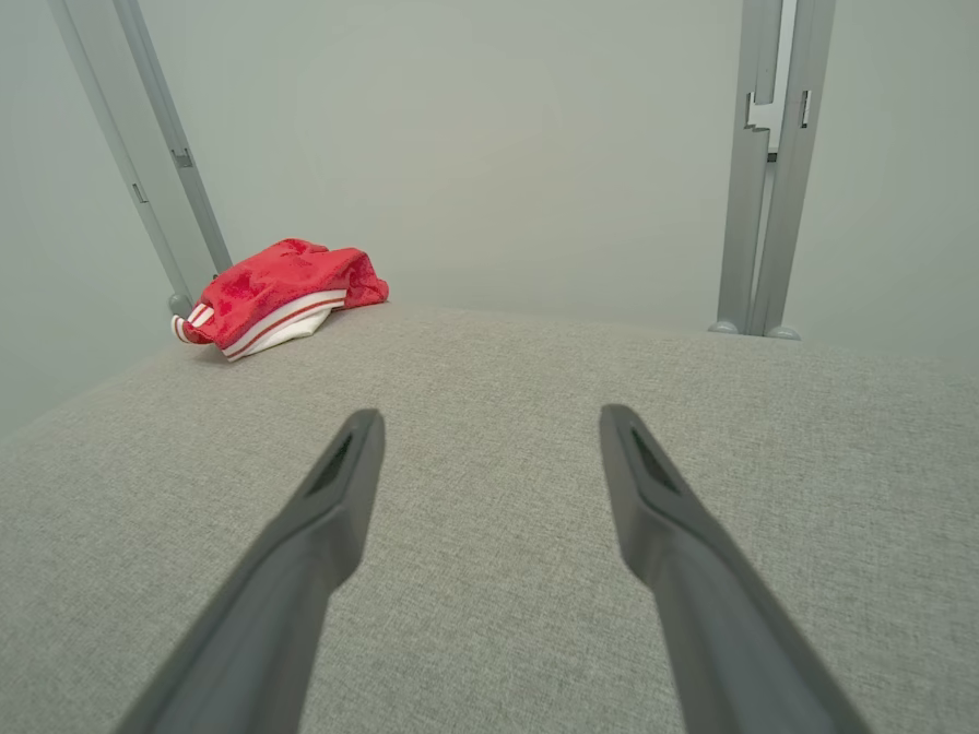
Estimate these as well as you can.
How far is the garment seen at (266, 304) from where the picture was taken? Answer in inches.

approximately 19 in

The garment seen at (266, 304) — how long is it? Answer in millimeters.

approximately 205 mm

